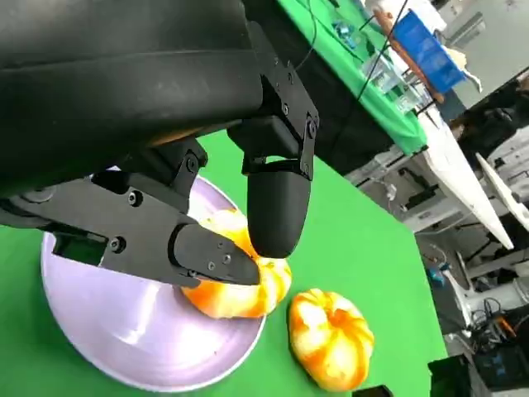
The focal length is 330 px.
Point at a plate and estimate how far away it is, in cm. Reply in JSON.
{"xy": [150, 332], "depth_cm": 24.9}
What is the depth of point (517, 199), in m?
2.417
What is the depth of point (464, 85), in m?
1.149
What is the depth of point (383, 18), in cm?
108.1
